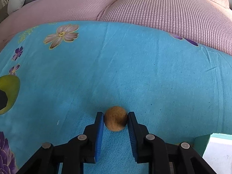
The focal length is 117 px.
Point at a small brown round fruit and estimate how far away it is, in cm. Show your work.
Pixel: (115, 118)
Opposite edges: (115, 105), (115, 131)
Size in the image = 131 - 105 = 26 px
Actual size ≈ 2.7 cm
Depth = focal length · actual size / size in the image = 117 · 2.7 / 26 = 12.2 cm
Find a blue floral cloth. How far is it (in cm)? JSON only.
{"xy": [134, 72], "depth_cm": 15.3}
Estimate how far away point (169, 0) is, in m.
0.26
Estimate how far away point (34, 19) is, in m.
0.35
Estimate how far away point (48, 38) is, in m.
0.22
